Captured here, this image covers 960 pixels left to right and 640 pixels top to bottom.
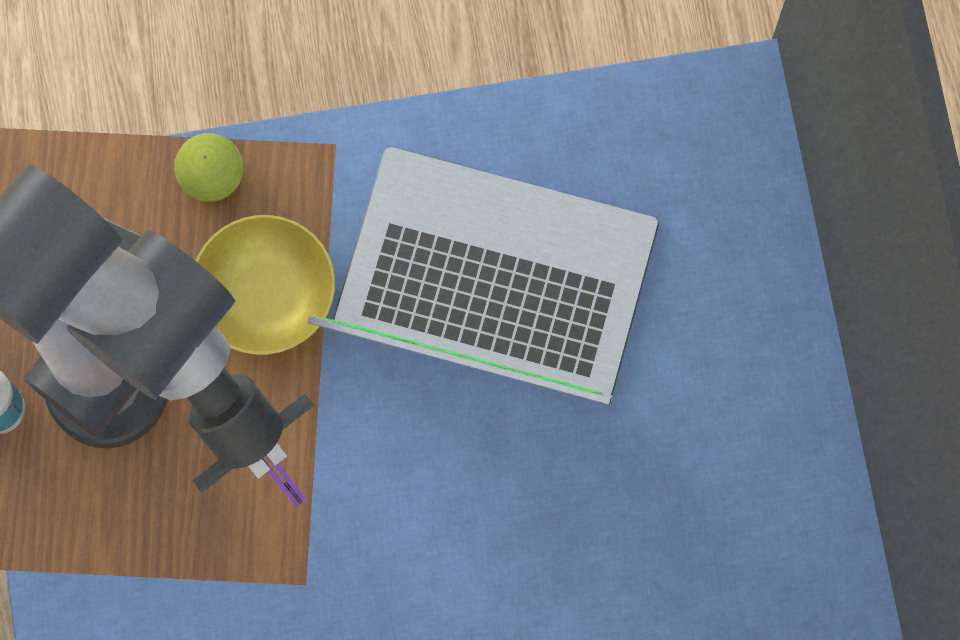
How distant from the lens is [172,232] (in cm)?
268.4

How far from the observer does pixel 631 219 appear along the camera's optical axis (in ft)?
8.781

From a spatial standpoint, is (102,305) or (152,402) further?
(152,402)

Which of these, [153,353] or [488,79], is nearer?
[153,353]

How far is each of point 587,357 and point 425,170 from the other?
0.283m

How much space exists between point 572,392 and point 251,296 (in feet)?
1.412

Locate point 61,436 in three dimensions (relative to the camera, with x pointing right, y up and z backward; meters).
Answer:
(-0.462, -0.129, -2.628)

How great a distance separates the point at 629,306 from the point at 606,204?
12.1cm

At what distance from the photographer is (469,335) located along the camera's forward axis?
264.3cm

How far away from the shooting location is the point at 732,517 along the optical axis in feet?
8.553

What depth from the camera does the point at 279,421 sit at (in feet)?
7.178

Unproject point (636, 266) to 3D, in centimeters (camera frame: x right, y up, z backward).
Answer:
(17.5, 6.0, -266.3)

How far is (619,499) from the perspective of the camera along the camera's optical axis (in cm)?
261.2

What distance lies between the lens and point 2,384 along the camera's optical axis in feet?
8.346

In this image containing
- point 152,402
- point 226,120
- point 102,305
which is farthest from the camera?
point 226,120

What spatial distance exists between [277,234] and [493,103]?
0.292m

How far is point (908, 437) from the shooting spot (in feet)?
7.806
